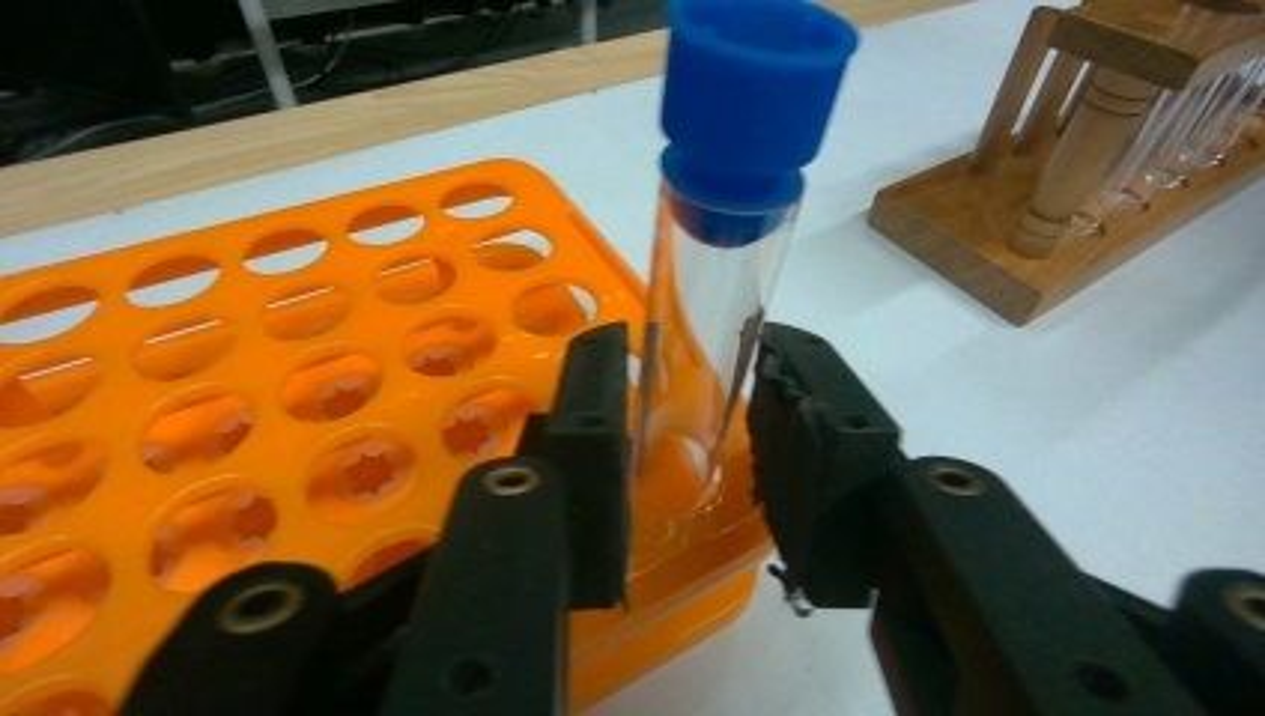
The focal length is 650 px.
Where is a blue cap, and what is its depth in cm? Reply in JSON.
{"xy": [756, 52], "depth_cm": 4.6}
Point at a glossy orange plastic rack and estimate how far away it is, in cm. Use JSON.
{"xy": [270, 368], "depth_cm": 12.1}
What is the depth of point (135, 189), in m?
0.28
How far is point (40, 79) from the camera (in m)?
1.35
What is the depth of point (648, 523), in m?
0.10
